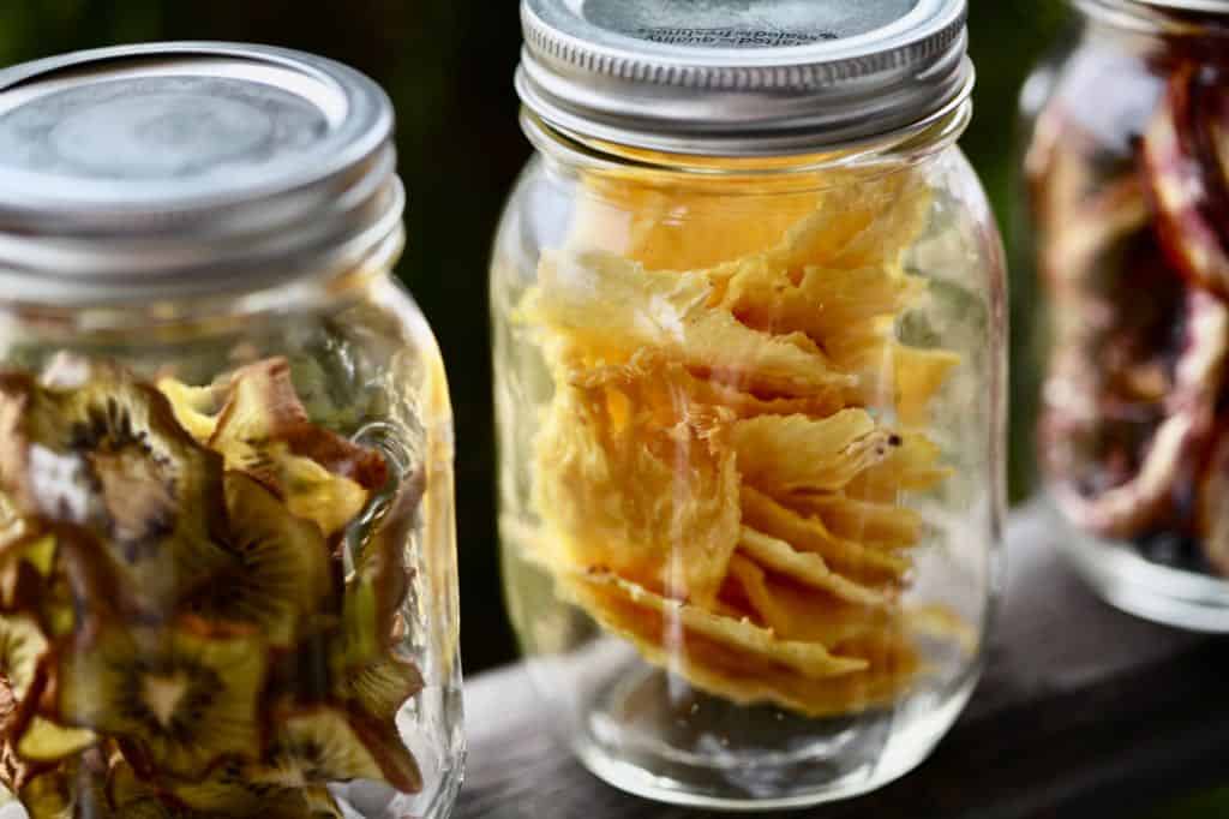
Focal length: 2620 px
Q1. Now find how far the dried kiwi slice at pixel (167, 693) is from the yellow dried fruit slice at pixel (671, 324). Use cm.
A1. Roughly 10.0 centimetres in a straight line.

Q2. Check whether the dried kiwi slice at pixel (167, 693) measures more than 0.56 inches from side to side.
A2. yes

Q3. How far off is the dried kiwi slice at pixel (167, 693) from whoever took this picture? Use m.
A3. It's 0.378 metres away.

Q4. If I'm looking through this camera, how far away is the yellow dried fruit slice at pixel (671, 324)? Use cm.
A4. I'd say 41.7 centimetres.

